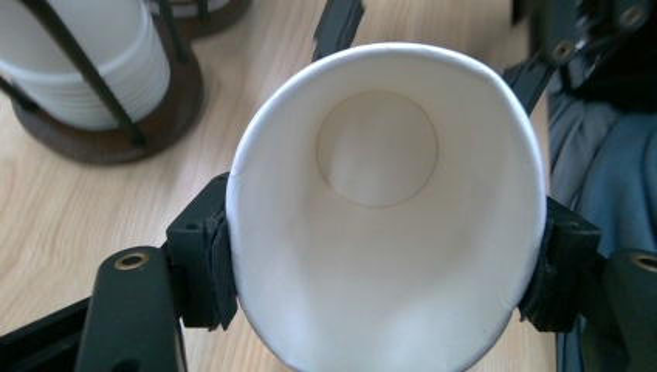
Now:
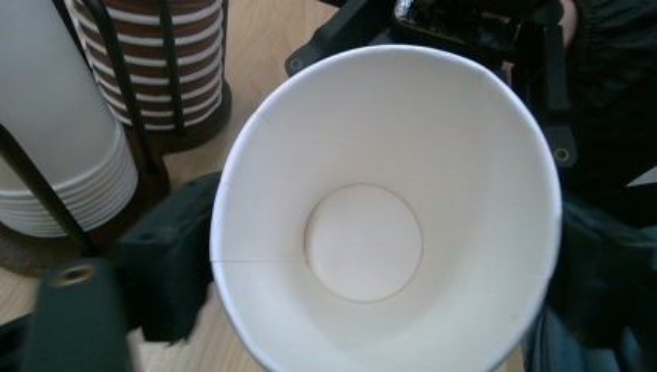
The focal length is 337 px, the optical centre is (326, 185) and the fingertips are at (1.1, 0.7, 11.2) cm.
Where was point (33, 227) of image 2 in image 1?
[84, 118]
